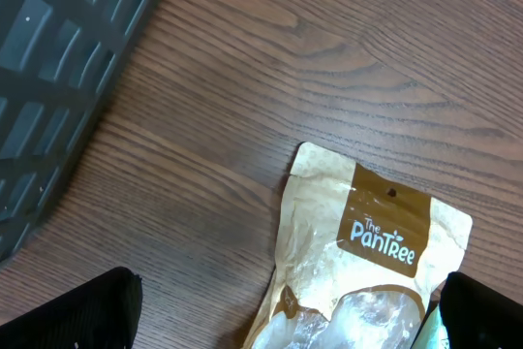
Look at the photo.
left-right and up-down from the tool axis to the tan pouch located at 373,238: right 60mm, down 62mm
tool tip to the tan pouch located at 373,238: 135mm
